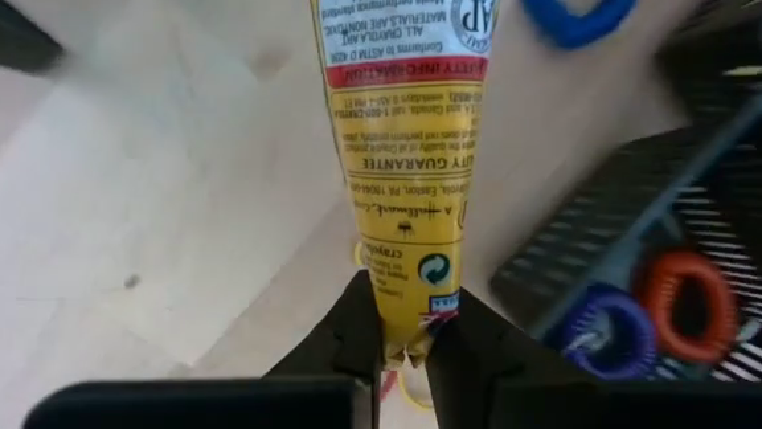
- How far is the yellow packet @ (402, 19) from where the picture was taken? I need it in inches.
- Roughly 2.5 inches from the viewpoint.
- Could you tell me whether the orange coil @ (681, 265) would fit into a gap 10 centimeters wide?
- Yep
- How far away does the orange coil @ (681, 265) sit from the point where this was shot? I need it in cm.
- About 19.0 centimeters from the camera.
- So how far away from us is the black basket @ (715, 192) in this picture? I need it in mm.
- Depth: 173 millimeters.
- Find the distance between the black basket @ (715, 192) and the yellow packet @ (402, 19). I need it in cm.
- roughly 17.9 centimeters
